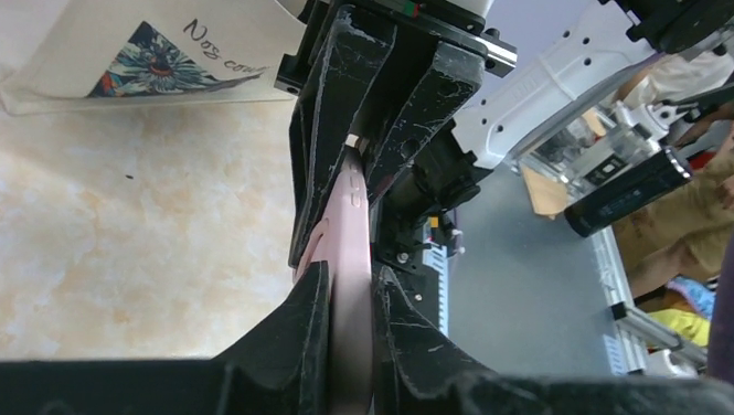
1. Estimate the real-world distance between the point at (531,253) and the point at (9,210). No need to be exact.
approx 71 centimeters
2. Is the point at (531,253) farther from the camera than the point at (572,100), or is it the other way around?
the point at (531,253)
3. Pick the nearer of the point at (582,121) and the point at (123,200).
the point at (123,200)
4. What's the distance from my viewpoint to the point at (336,128)? No need to be exact.
Around 20 centimeters.
5. distance from camera to the point at (9,210)? No need to be exact.
It's 37 centimeters away.
6. distance from camera to the point at (645,370)? No need to be exact.
It's 81 centimeters away.
